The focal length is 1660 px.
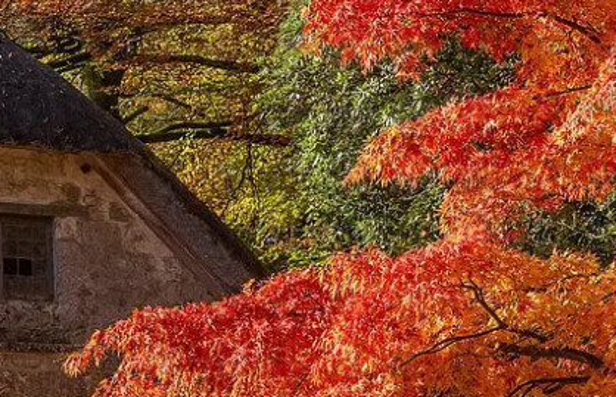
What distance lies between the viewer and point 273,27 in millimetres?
20572

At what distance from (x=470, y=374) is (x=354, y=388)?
1062 mm

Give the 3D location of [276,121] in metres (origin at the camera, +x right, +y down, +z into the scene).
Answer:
(-0.33, -0.79, 17.29)

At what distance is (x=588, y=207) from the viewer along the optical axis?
603 inches

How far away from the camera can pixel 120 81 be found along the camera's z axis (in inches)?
858

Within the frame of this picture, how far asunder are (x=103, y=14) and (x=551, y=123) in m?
9.98

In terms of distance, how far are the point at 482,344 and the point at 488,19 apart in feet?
6.59

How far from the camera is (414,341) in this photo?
977 centimetres

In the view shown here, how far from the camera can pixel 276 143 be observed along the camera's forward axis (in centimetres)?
2019

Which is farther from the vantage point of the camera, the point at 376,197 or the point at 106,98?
the point at 106,98

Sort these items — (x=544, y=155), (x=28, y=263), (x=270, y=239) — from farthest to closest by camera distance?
1. (x=270, y=239)
2. (x=28, y=263)
3. (x=544, y=155)

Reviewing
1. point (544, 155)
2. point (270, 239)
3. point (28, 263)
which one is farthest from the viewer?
point (270, 239)

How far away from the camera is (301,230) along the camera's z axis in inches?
720

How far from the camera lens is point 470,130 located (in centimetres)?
1040

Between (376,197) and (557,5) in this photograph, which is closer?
(557,5)

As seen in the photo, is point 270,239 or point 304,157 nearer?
point 304,157

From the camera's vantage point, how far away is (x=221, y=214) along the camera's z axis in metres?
20.8

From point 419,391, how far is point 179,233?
6298 millimetres

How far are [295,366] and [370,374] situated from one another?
2.80 ft

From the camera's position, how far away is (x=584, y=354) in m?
10.5

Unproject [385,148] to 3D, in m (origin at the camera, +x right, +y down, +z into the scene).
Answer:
(0.48, -0.31, 10.59)

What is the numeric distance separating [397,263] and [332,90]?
6771 millimetres

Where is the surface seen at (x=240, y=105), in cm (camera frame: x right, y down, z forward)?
(-83, -114, 2062)
